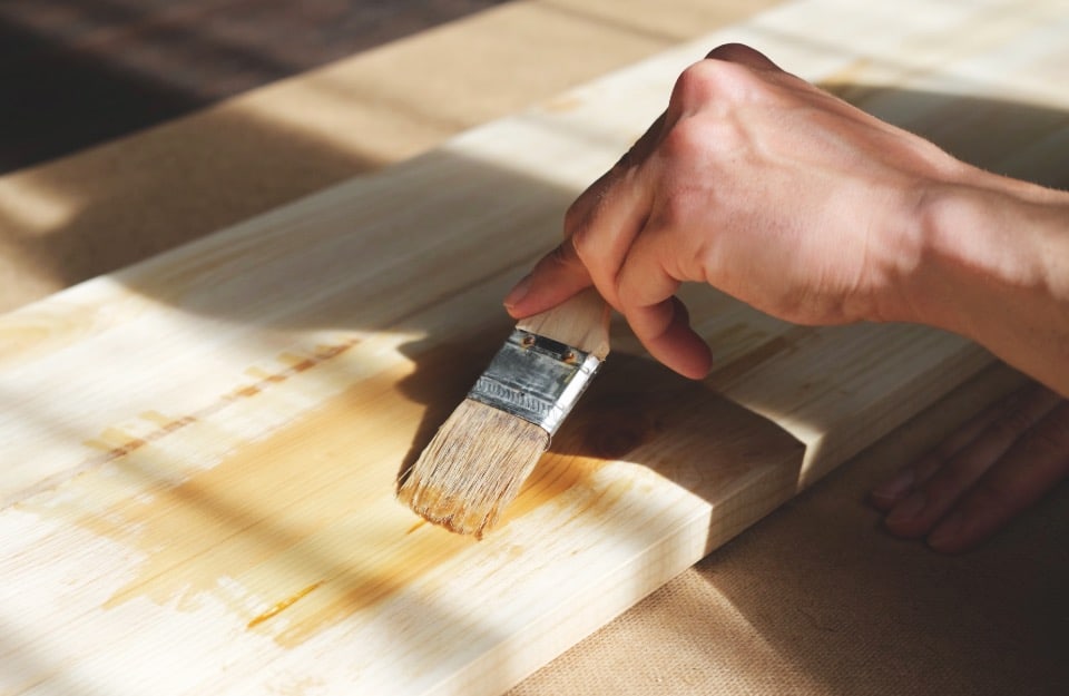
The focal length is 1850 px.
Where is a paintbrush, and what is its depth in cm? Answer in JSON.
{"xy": [509, 418], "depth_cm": 67.1}
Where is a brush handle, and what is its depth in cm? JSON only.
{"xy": [575, 323], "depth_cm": 68.7}
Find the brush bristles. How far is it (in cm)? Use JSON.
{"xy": [472, 468], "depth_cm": 65.8}
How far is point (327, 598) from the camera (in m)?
0.63
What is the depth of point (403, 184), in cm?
86.0
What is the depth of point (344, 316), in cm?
76.9
